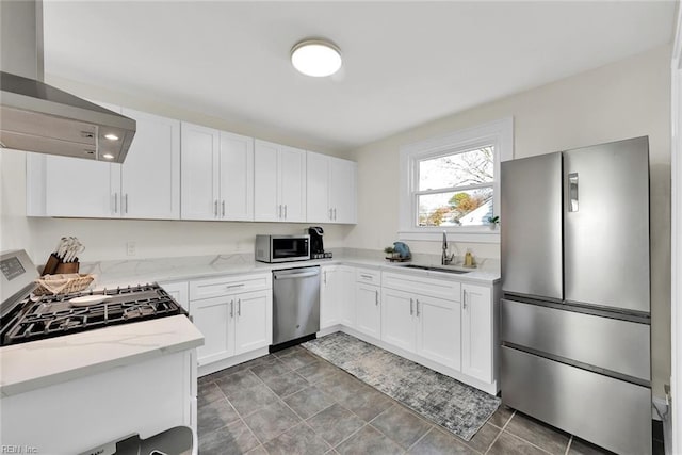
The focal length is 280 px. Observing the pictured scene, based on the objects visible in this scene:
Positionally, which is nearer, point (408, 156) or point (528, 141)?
point (528, 141)

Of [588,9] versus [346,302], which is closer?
[588,9]

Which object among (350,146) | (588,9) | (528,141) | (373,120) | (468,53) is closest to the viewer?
(588,9)

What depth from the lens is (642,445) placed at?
1594 millimetres

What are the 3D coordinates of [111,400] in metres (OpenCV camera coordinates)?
(-0.73, 0.55, 0.91)

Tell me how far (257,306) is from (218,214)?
40.0 inches

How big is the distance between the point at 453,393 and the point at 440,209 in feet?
6.15

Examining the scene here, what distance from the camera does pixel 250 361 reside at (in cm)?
285

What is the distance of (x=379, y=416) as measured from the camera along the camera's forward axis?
2.04 meters

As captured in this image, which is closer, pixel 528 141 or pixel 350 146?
pixel 528 141

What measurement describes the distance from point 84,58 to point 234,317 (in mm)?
2342

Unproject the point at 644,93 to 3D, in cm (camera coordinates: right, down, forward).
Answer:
(214, -95, 200)

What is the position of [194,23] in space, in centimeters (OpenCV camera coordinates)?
(-89, -123, 172)

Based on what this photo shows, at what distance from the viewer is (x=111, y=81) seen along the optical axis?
2.35m

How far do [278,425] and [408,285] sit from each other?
162 centimetres

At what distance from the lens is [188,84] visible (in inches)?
96.2

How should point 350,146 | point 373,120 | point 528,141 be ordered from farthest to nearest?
point 350,146 > point 373,120 > point 528,141

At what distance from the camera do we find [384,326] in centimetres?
307

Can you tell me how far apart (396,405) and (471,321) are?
0.90 meters

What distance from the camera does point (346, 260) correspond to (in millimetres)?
3650

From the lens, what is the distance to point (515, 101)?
2625 mm

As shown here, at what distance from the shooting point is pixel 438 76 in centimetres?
228

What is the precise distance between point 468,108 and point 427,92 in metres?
0.61
